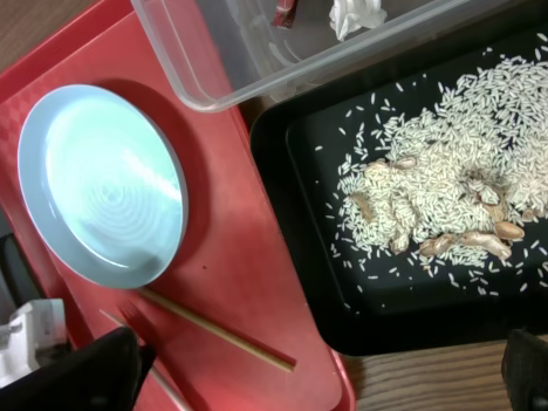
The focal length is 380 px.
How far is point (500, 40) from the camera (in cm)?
22.9
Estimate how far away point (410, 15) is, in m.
0.154
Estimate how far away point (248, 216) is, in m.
0.316
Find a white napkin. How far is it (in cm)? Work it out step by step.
Location: (364, 15)
Edges: (330, 19), (384, 19)
Span in pixels = 384 - 330 = 54 px
True span ≈ 3.4 cm
Depth = focal length * true span / span in pixels = 380 * 3.4 / 54 = 23.9 cm
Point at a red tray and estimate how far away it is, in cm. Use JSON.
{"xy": [228, 278], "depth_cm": 33.9}
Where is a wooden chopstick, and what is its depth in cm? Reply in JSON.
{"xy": [143, 290], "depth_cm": 37.3}
